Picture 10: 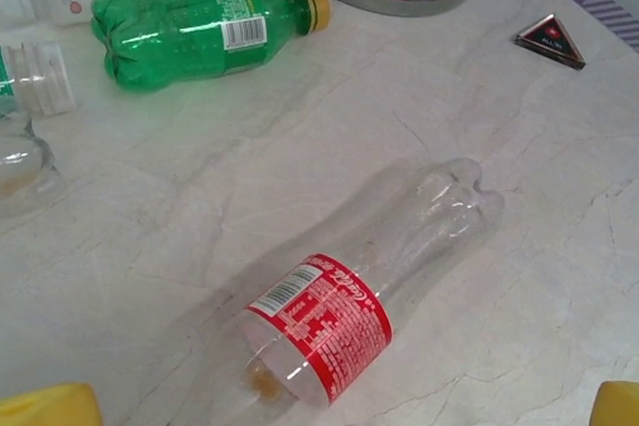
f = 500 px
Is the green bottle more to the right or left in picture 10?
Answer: left
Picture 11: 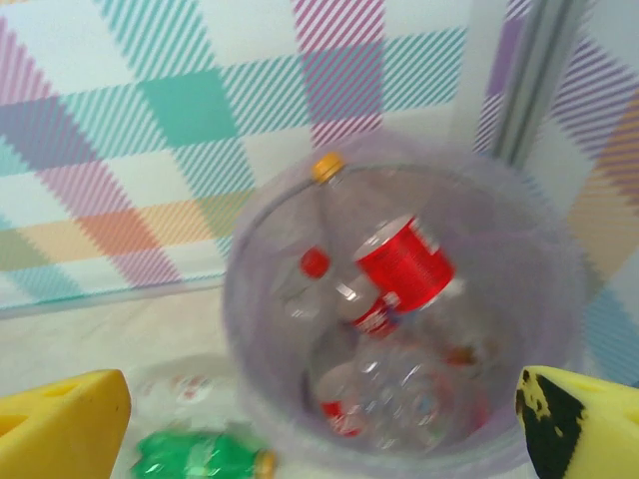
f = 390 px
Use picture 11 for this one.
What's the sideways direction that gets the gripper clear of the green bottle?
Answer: right
